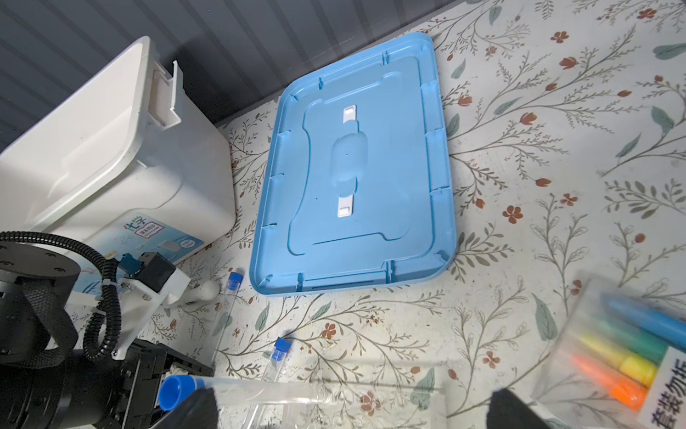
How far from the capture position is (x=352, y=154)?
1.318 feet

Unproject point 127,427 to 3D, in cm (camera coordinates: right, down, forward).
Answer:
(-17.9, 16.7, 25.6)

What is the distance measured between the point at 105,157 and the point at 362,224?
443 mm

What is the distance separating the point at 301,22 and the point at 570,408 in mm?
550

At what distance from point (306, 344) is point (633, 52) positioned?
0.427 metres

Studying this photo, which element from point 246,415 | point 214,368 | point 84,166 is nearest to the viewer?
point 246,415

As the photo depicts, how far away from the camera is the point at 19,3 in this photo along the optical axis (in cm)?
45.9

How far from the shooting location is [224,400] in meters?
0.181

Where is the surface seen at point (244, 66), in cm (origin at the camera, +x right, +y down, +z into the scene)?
(-16.9, -23.9, 55.4)

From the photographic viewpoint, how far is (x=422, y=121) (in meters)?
0.374

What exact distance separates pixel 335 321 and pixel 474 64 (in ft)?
1.092

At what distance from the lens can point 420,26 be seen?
0.461 metres

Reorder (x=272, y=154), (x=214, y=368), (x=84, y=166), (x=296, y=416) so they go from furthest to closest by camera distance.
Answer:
1. (x=84, y=166)
2. (x=272, y=154)
3. (x=214, y=368)
4. (x=296, y=416)

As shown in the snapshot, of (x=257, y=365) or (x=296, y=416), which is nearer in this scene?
(x=296, y=416)

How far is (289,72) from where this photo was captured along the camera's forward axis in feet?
1.861

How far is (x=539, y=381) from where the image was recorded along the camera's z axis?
0.726 ft

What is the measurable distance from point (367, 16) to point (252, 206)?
331 mm

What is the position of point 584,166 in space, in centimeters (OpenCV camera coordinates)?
(21.9, -4.0, 27.4)

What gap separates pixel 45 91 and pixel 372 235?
2.099 feet

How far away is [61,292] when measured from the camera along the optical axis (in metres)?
0.222

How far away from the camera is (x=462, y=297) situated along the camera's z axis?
0.272 meters

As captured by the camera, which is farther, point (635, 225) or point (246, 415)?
point (246, 415)

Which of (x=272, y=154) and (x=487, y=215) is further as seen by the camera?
(x=272, y=154)
